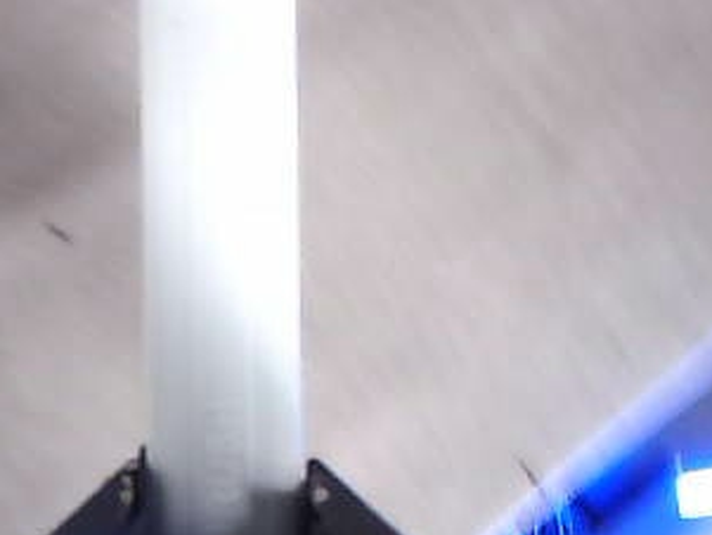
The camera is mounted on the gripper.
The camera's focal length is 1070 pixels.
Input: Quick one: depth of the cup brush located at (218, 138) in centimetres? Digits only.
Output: 11.3
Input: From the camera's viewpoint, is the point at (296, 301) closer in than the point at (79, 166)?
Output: Yes
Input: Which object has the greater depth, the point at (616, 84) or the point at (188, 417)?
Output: point at (616, 84)
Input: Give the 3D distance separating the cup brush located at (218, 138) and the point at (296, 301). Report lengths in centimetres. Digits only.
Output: 2.0
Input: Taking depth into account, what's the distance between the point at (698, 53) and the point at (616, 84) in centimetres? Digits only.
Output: 2.9
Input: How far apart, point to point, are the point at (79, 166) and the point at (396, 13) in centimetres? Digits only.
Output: 11.1
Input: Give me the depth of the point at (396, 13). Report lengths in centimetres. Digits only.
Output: 34.3
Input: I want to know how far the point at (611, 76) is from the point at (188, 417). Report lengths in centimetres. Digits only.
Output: 26.5
